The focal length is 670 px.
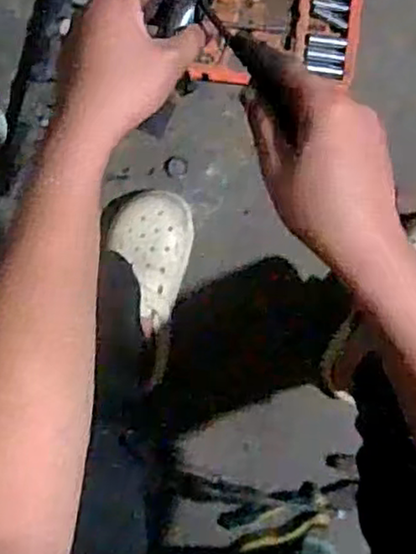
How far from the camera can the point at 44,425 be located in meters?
0.366

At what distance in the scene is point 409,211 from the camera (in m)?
0.866

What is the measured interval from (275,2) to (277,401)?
0.538m

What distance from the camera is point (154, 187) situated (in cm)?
90.4

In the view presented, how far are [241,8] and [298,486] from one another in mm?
635

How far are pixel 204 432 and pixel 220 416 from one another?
2.9 cm

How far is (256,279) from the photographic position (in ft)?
3.095

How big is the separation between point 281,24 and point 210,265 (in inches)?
13.51

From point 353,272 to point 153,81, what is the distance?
158 millimetres

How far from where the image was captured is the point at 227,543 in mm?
942

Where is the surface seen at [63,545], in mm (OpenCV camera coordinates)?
(-73, 132, 379)

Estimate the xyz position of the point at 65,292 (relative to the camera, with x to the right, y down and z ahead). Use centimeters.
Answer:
(-7.6, 0.7, 37.2)

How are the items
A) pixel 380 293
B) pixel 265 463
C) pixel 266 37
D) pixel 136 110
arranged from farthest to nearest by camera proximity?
1. pixel 265 463
2. pixel 266 37
3. pixel 136 110
4. pixel 380 293

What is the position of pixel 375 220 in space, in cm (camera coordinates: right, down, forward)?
(8.8, -3.0, 35.2)

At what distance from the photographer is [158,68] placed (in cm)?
38.3

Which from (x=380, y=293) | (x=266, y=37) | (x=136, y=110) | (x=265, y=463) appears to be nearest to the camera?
(x=380, y=293)

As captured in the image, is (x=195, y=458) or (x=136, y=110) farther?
(x=195, y=458)

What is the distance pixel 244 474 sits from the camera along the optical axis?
3.119 ft

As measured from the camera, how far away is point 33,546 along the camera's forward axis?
1.172ft

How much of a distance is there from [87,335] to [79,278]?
32 mm

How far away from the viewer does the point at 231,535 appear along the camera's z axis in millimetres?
943

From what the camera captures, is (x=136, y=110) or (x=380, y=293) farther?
(x=136, y=110)
